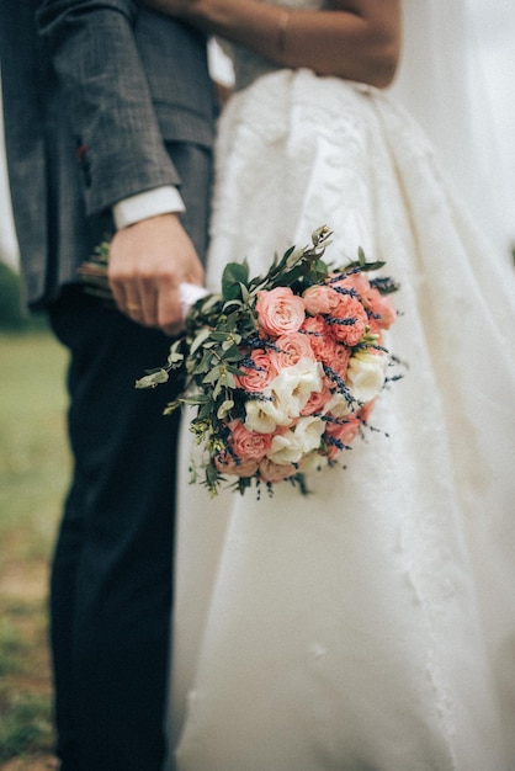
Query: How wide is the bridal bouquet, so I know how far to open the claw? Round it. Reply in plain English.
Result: That'd be about 0.25 m.
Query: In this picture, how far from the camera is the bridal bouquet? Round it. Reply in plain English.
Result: Its depth is about 0.72 m.
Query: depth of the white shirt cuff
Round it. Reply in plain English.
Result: Its depth is about 0.86 m.
